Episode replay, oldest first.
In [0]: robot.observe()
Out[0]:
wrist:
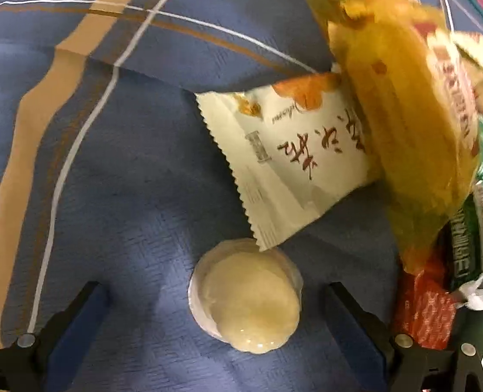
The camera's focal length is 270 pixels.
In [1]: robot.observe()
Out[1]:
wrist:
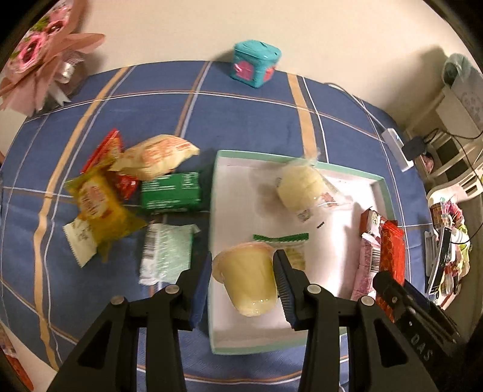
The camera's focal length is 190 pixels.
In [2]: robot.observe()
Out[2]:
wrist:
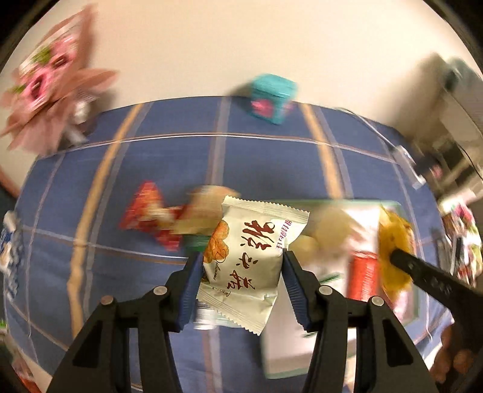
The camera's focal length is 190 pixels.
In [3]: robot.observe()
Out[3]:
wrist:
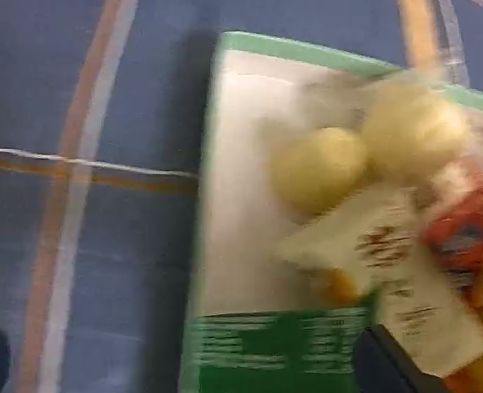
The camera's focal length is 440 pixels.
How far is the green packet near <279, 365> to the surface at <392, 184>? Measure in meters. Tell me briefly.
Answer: Straight line: 0.101 m.
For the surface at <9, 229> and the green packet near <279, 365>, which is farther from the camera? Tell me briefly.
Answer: The surface at <9, 229> is farther.
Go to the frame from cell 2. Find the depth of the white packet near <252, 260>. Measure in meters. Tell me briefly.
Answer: Approximately 0.111 m.
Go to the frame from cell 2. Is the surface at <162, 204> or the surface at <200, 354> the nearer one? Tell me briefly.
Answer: That would be the surface at <200, 354>.
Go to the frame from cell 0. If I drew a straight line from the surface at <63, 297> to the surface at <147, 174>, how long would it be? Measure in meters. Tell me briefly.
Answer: Around 0.069 m, point to point.
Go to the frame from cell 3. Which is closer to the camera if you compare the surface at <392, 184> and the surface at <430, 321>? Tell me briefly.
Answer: The surface at <430, 321>, it seems.
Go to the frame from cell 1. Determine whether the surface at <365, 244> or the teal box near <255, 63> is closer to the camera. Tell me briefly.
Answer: The nearer one is the surface at <365, 244>.
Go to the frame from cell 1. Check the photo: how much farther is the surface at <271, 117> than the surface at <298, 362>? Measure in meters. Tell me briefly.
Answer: Around 0.123 m deeper.
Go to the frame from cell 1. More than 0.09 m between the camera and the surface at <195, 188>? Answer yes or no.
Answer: Yes
